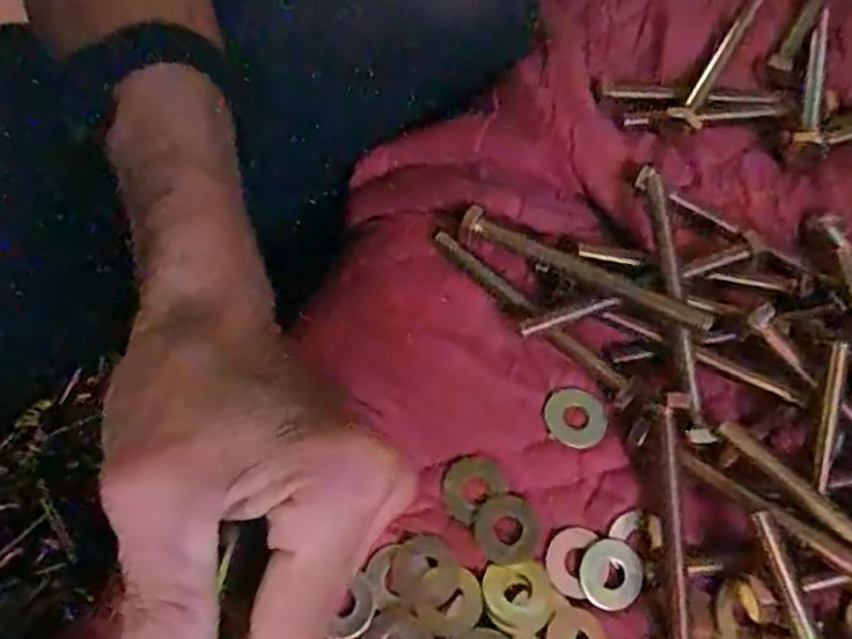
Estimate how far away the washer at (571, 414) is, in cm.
28.5
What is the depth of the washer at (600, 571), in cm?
26.6
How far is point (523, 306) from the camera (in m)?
0.29
